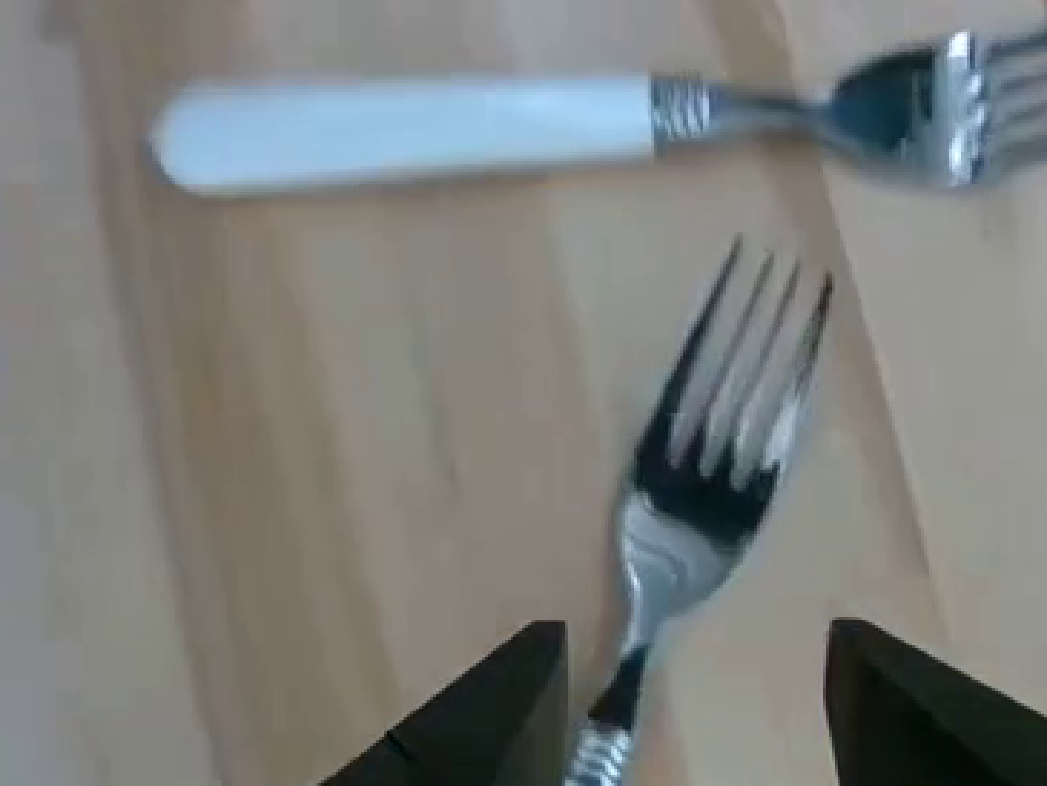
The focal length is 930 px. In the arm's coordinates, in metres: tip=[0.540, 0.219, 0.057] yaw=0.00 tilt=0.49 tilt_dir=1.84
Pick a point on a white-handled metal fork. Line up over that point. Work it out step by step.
White-handled metal fork: pixel (678, 532)
Where the gripper would land: (730, 650)
Gap right in the image ≈ -0.008 m
Gap up in the image ≈ 0.020 m
Image right, in the arm's axes = (cos(yaw), sin(yaw)) = (cos(0.00), sin(0.00)) = (1.000, 0.000)
Image up, in the arm's axes = (-sin(yaw), cos(yaw)) = (0.000, 1.000)
Move = gap right * image right + gap up * image up = -0.008 * (1.000, 0.000) + 0.020 * (0.000, 1.000) = (-0.008, 0.020) m
Goal = tip + move = (0.540, 0.219) + (-0.008, 0.020) = (0.532, 0.239) m
Distance to move = sqrt((-0.008)^2 + 0.020^2) = 0.022 m
Already lined up (within 0.02 m)? 0.022 >= 0.02, so no
